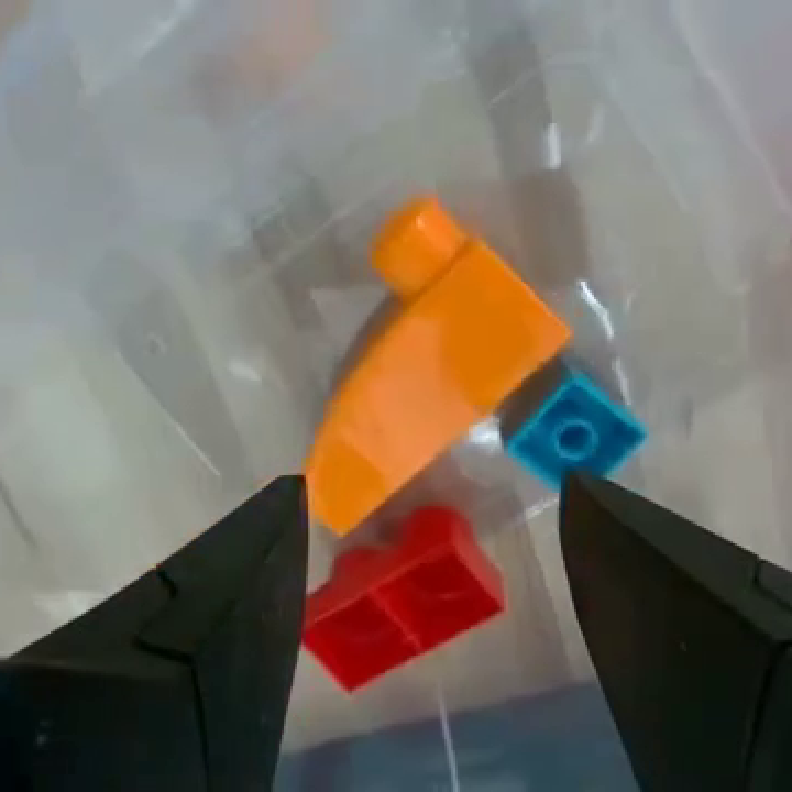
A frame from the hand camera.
<question>Turn this photo 90° to the right: does the small blue brick at column 575, row 432 end up below or above the red brick at column 397, row 599?
A) above
B) below</question>
<answer>B)</answer>
<question>If the small blue brick at column 575, row 432 were knocked directly away from the red brick at column 397, row 599, would it slide toward the left or right edge of the picture?
A) right
B) left</question>
<answer>A)</answer>
<question>If this photo were flipped upside down, would the red brick at column 397, row 599 appear below the orange brick at column 438, row 377?
A) no
B) yes</question>
<answer>A)</answer>
